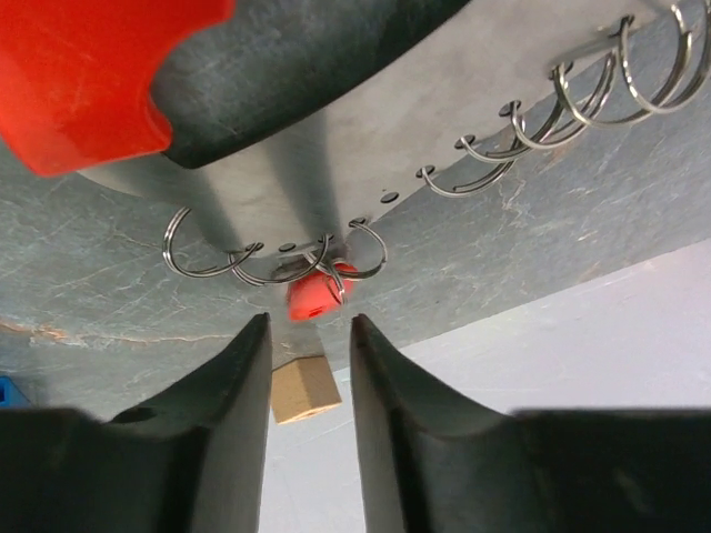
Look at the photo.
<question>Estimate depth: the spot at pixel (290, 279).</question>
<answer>Approx. 0.141 metres.</answer>
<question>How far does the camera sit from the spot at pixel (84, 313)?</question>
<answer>Approx. 0.122 metres.</answer>
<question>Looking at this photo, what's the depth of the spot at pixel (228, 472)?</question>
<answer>Approx. 0.068 metres.</answer>
